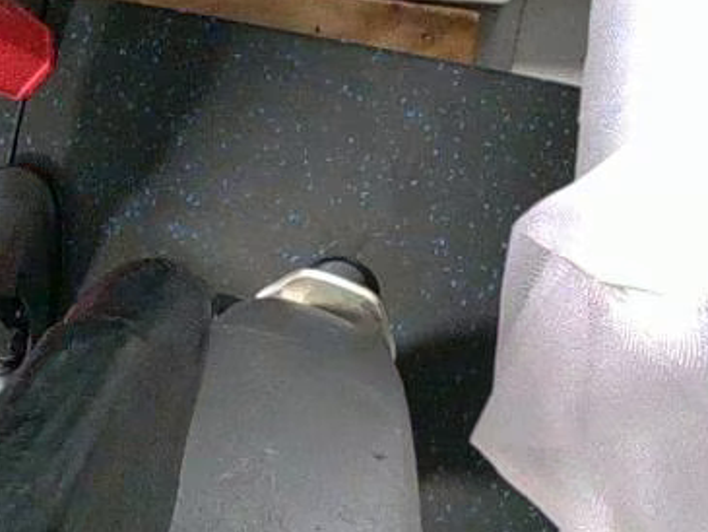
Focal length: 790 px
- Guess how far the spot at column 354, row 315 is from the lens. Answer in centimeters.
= 25.0
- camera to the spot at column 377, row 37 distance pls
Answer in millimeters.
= 656
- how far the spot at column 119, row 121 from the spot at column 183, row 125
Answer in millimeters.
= 52
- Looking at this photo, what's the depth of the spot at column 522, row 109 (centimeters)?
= 59.6
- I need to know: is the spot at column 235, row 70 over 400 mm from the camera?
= yep
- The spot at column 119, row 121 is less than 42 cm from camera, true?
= nope
